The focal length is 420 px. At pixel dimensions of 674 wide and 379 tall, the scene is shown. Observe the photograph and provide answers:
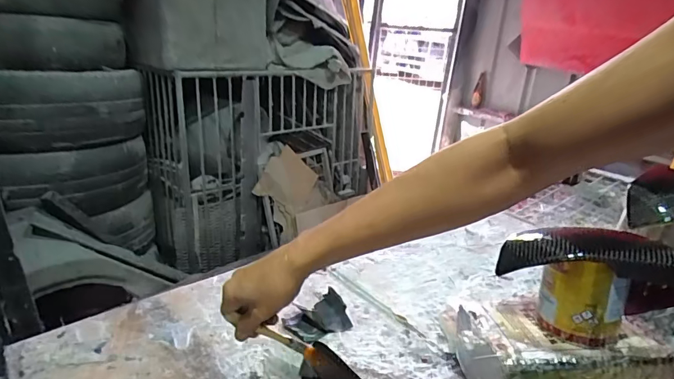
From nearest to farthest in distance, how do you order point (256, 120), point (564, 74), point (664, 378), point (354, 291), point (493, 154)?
1. point (493, 154)
2. point (664, 378)
3. point (354, 291)
4. point (256, 120)
5. point (564, 74)

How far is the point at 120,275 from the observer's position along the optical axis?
4.548 ft

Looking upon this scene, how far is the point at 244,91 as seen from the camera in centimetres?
164.9

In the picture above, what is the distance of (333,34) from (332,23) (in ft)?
0.318

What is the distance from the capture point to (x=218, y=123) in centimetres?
168.2

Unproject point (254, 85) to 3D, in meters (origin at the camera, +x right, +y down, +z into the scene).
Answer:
(-0.330, -0.417, 1.661)

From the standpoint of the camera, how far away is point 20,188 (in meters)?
1.283

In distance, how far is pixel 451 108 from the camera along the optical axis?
2.835m

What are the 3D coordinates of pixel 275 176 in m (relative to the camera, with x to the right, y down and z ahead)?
(-0.264, -0.054, 1.784)

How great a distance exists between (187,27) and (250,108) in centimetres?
39.7

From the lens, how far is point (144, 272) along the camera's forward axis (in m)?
1.452

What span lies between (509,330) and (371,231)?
0.343m

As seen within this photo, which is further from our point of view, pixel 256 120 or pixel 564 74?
pixel 564 74

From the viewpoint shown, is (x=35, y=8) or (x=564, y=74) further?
(x=564, y=74)

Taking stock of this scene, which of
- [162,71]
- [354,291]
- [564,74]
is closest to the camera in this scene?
[354,291]

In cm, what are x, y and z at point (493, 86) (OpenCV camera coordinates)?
(100.7, -66.0, 272.5)

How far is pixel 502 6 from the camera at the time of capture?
99.47 inches

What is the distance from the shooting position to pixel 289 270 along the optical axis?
1.341 feet

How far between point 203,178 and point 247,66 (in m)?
0.477

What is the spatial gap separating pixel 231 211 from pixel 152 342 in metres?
1.060

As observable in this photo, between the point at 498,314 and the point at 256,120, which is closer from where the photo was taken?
the point at 498,314

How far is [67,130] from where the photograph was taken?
4.240ft

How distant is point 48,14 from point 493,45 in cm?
236.3
